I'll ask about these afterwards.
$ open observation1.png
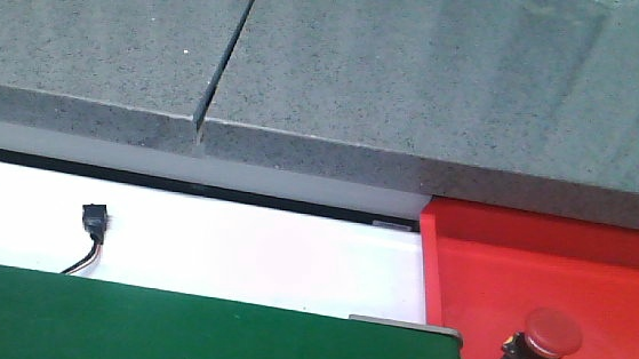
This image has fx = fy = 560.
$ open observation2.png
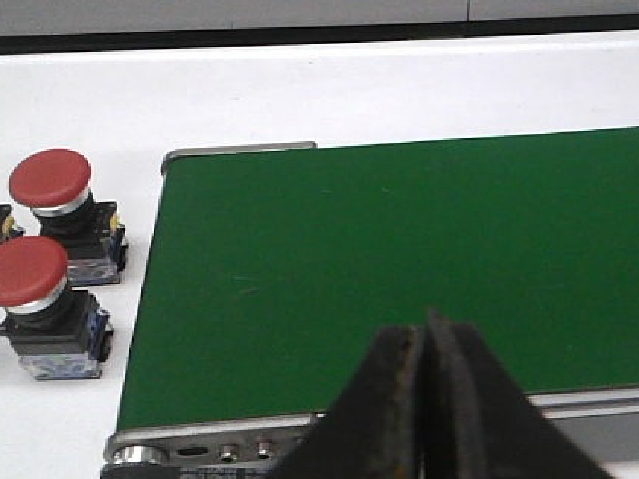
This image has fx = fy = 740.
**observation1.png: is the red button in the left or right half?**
Right.

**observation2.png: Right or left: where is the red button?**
Left.

